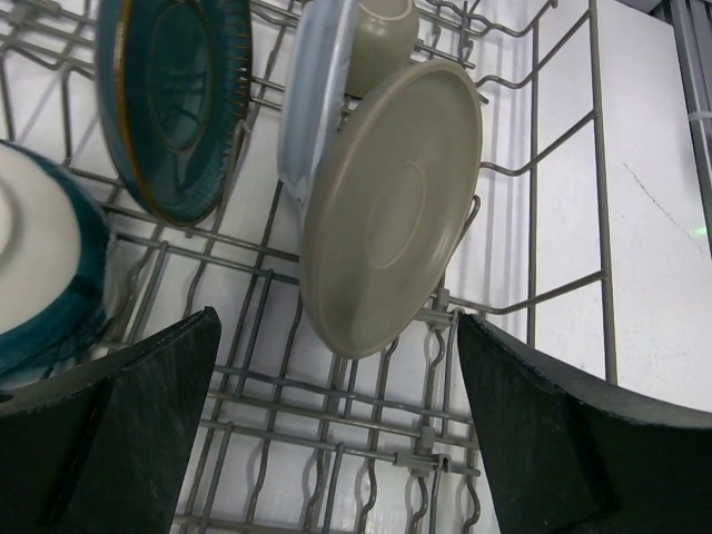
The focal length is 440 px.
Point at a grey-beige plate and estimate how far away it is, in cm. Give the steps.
Position in the image: (396, 178)
Edges: (338, 354), (437, 60)
Apparent size = √((437 − 338)² + (354 − 60)²) = 310 px
Real size ≈ 13.0 cm
Depth = focal length × real size ÷ apparent size = 440 × 13.0 ÷ 310 = 18.5 cm
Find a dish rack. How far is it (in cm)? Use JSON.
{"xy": [317, 442], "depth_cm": 22.9}
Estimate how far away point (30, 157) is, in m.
0.18
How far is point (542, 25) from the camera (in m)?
0.41
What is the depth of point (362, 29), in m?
0.26
